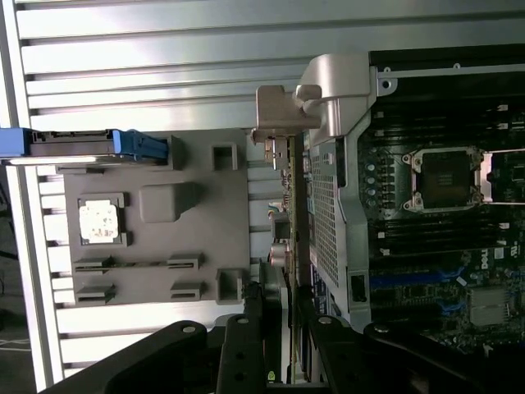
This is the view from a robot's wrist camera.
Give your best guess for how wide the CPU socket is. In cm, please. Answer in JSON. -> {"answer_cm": 8.0}
